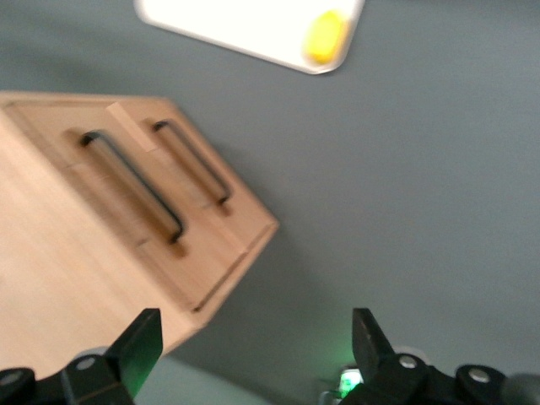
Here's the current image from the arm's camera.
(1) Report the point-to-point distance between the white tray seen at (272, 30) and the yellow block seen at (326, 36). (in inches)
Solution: 3.7 inches.
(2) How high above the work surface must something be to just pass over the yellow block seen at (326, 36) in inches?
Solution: 0.7 inches.
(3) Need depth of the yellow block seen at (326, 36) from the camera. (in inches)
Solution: 20.6 inches.
